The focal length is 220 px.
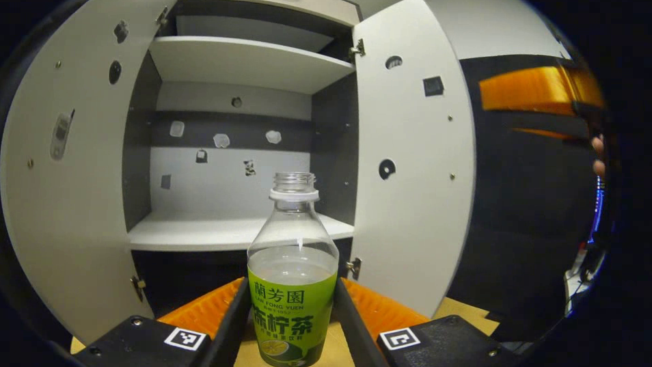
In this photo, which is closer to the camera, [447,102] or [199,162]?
[447,102]

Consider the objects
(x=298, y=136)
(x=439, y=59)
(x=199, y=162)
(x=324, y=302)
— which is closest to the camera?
(x=324, y=302)

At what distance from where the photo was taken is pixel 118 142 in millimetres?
213

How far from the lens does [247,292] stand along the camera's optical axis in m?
0.126

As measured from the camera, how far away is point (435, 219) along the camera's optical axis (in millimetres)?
291

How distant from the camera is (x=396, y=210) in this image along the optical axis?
36.1 cm

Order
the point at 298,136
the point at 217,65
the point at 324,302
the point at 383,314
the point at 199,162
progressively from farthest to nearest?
the point at 298,136, the point at 199,162, the point at 217,65, the point at 324,302, the point at 383,314

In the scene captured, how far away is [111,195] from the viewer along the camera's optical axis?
19.2 centimetres

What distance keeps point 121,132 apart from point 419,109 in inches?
18.88

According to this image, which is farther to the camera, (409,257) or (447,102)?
(409,257)

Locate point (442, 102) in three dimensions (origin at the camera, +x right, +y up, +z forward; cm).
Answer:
(17.9, 13.4, 27.4)

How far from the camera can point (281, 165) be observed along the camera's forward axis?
64.3cm

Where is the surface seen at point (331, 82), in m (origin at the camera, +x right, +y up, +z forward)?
(0.024, 0.328, 0.567)

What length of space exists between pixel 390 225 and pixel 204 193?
477 mm

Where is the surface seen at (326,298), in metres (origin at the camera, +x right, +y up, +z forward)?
(0.003, -0.086, 0.127)

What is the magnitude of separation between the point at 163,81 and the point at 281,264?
66.3cm

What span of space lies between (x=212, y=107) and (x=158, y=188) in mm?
301

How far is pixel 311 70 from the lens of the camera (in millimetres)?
492

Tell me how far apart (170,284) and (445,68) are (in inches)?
30.39

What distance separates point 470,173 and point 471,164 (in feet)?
0.046

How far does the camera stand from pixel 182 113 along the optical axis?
0.482 metres

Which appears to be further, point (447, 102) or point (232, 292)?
point (447, 102)

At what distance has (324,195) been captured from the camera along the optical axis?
604mm
